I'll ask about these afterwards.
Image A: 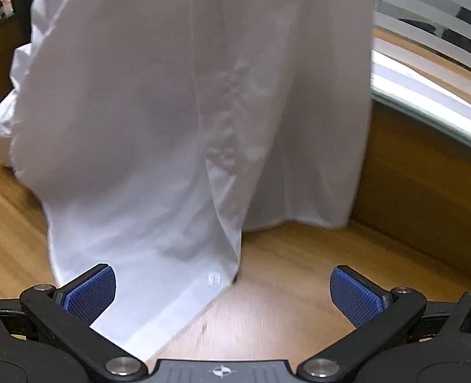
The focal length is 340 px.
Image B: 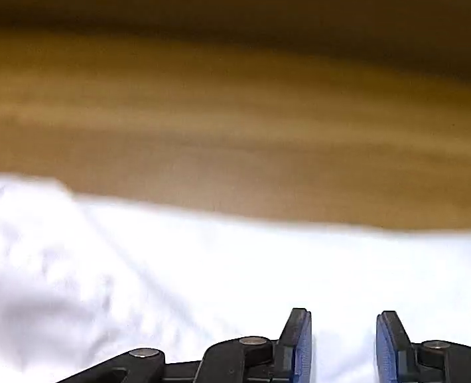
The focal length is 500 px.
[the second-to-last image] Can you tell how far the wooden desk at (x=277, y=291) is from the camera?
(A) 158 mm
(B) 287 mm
B
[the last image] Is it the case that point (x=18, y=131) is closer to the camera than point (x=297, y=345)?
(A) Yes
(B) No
B
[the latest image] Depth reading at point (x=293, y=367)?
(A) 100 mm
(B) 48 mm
A
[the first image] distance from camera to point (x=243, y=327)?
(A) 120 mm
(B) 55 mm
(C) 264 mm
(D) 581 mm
C
